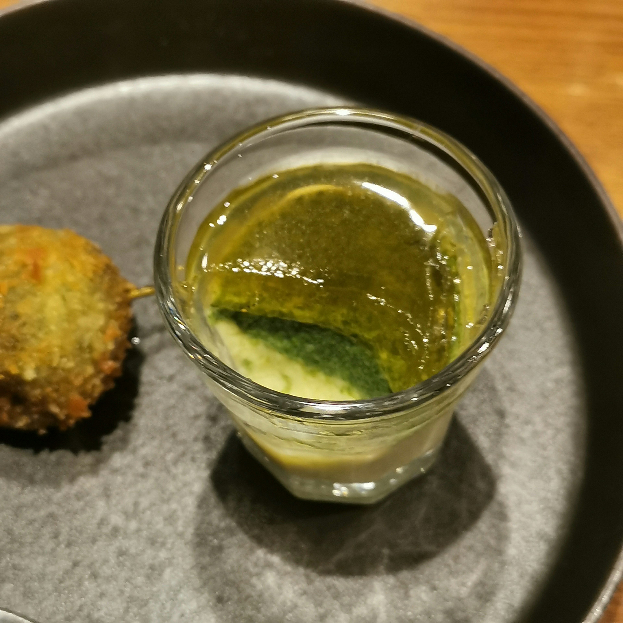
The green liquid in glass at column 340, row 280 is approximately 2.1in in width.
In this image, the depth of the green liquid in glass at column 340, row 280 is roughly 6.7in.
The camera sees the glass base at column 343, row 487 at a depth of 7.4in.
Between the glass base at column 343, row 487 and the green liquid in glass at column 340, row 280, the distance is 1.7in.
